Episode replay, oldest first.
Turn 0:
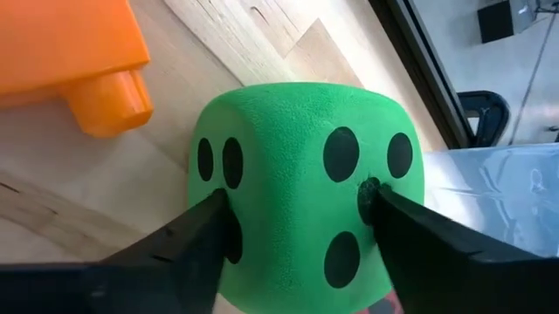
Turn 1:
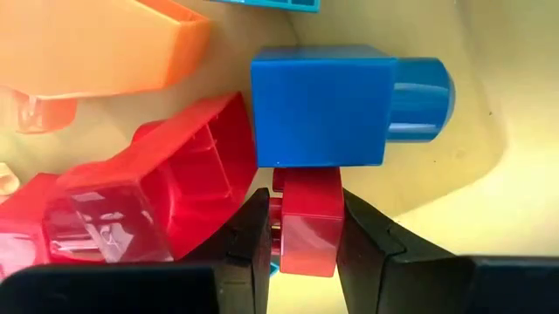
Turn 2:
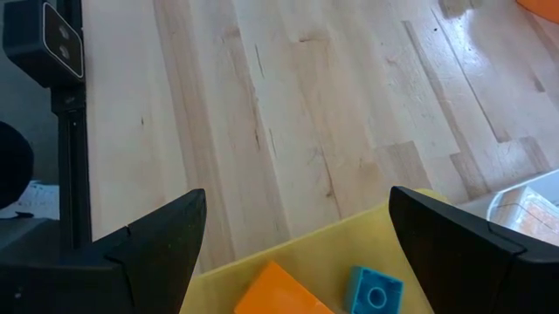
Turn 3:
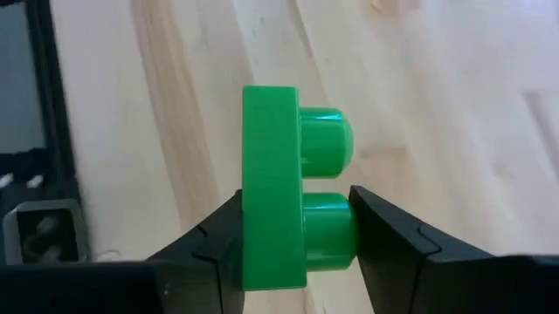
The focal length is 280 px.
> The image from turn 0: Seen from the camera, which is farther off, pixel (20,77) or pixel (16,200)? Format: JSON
{"value": "pixel (16,200)"}
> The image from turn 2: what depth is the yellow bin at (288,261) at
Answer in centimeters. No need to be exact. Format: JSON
{"value_cm": 21}
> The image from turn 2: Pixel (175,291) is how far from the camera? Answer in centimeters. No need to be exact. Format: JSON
{"value_cm": 8}
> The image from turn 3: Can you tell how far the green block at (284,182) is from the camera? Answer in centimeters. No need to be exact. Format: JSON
{"value_cm": 9}
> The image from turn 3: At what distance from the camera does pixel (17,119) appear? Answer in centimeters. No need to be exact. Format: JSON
{"value_cm": 21}
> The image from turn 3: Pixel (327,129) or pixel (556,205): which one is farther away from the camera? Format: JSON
{"value": "pixel (556,205)"}
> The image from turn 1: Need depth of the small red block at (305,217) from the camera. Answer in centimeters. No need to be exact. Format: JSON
{"value_cm": 8}
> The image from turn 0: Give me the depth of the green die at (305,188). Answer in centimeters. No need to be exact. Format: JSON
{"value_cm": 8}
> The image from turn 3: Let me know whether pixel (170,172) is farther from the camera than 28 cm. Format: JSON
{"value": false}
